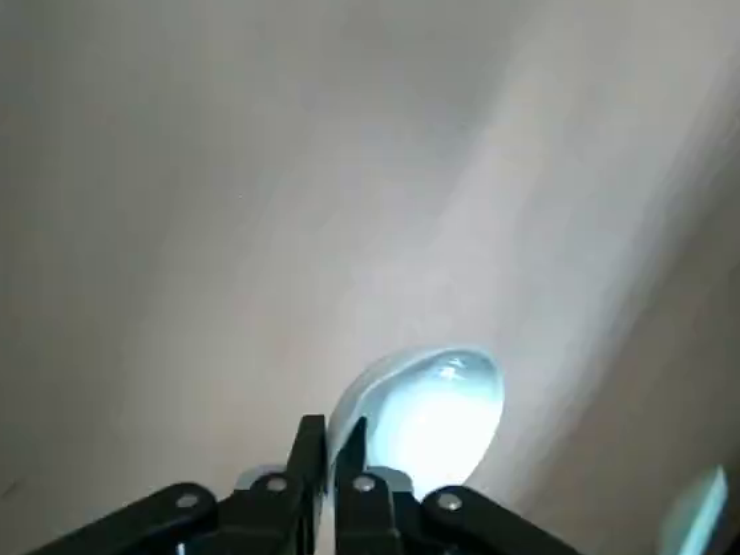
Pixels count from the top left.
The camera sees the spot at pixel (277,191) at a depth of 13.3 inches.
The vector from the spot at pixel (641,61) to the spot at pixel (101,133) has a length of 16.1 inches.
The camera is separated from the spot at pixel (308,262) by 14.5 inches.
Judging by eye, the spot at pixel (101,133) is 11.0 inches from the camera.
The distance from the camera to the spot at pixel (591,413) comes out to 24.1 inches.
The estimated depth of the spot at pixel (407,355) from the camera is 5.6 inches.
